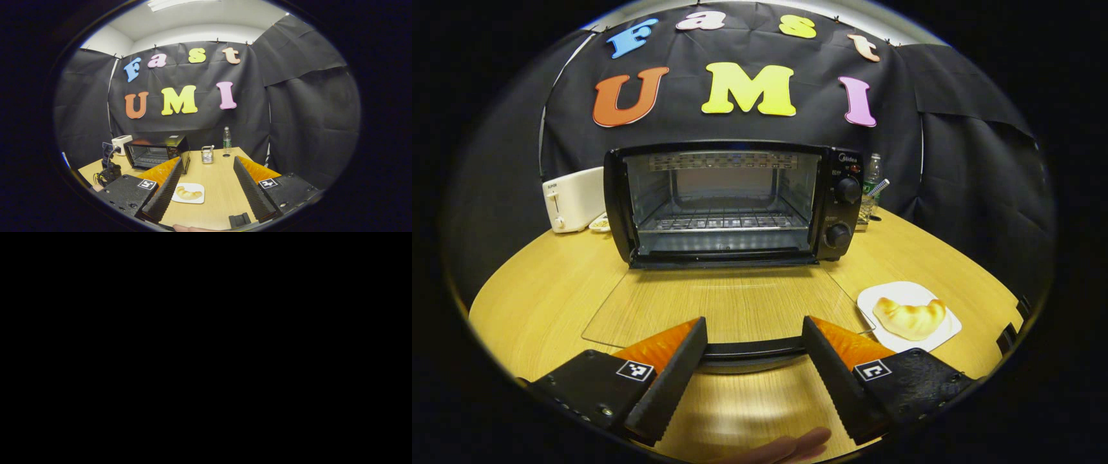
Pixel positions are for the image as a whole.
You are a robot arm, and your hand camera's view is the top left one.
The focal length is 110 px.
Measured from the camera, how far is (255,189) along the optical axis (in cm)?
6.1

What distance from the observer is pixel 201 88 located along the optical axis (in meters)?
0.976

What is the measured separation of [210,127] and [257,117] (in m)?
0.467

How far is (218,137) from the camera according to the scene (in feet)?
3.035

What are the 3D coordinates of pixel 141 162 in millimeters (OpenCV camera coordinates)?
(-379, 296, 457)

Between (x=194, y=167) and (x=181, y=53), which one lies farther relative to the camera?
(x=181, y=53)

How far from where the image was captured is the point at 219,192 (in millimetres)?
299

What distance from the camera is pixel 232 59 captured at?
3.216 feet

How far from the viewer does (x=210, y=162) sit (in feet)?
1.901

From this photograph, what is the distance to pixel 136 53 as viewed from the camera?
94.3cm

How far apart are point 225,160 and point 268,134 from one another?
58.9 cm

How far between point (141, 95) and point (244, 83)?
1094 mm

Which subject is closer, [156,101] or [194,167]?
[194,167]

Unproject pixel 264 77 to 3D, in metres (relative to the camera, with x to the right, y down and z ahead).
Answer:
(0.600, -0.469, 0.875)

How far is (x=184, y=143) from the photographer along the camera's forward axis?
1.934 ft

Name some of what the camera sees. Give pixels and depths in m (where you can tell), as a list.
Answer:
- croissant [188,193]: 0.290 m
- oven [156,154]: 0.603 m
- water bottle [227,140]
- mesh holder [207,154]

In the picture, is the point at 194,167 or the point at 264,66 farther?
the point at 264,66

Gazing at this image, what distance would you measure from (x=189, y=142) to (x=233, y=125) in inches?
17.31
